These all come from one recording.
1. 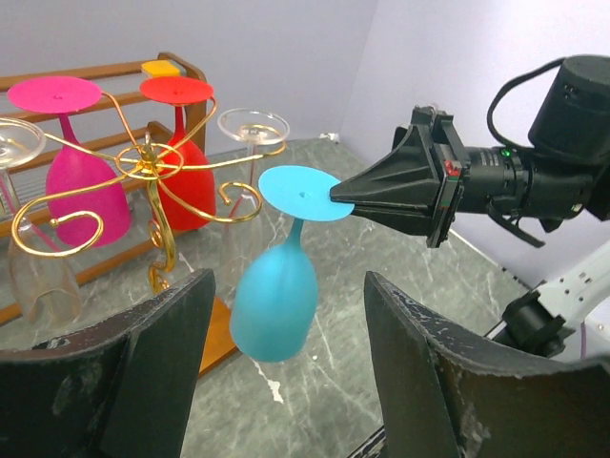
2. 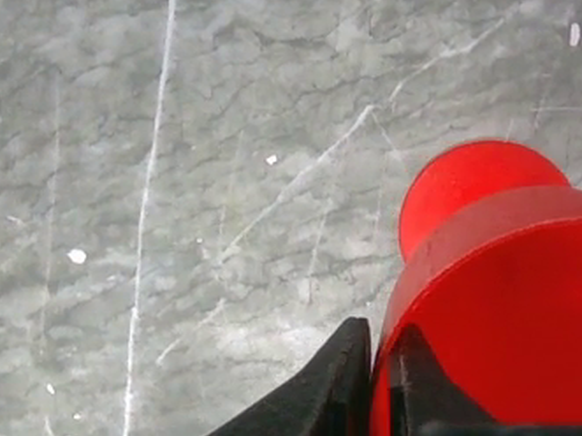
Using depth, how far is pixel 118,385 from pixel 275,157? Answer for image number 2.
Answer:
about 13.2 cm
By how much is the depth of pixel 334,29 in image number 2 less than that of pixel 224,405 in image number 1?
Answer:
22.6 cm
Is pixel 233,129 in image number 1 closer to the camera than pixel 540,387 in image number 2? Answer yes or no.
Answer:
no
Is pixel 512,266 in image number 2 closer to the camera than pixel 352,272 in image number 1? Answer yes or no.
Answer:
yes
